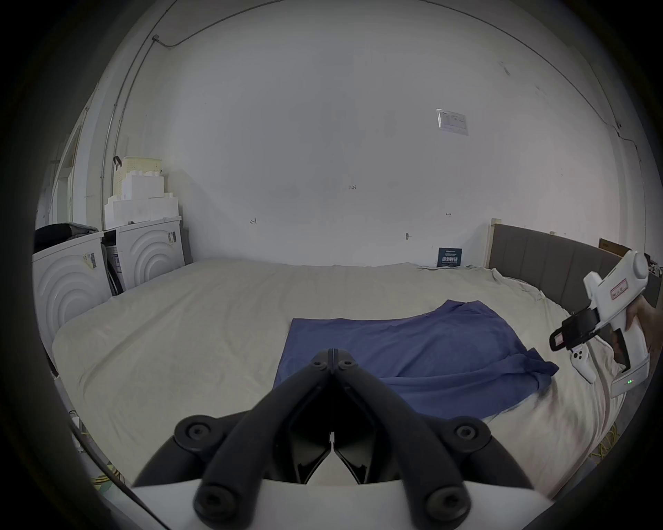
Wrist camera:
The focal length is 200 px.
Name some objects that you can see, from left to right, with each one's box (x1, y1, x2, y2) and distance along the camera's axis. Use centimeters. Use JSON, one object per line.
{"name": "blue cloth", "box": [274, 300, 558, 418], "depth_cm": 36.2}
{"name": "dark blue sign", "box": [437, 248, 462, 267], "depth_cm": 112.5}

